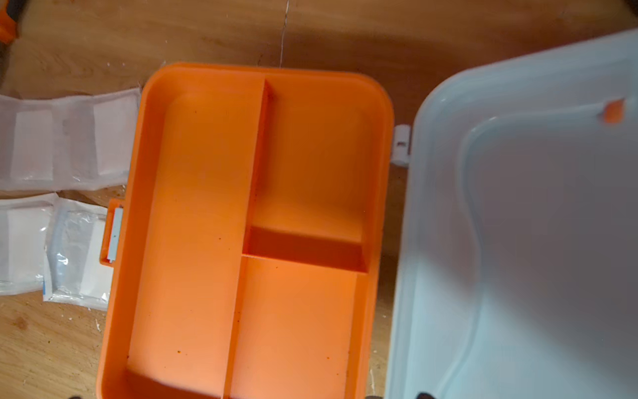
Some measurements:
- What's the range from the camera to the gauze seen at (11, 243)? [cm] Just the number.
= 29.7
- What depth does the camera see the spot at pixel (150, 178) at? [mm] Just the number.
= 215
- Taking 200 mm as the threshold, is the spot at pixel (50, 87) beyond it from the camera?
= yes
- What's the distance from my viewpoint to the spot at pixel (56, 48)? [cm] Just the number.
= 34.1
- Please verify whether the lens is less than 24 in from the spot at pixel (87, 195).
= yes
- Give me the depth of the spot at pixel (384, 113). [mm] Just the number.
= 217
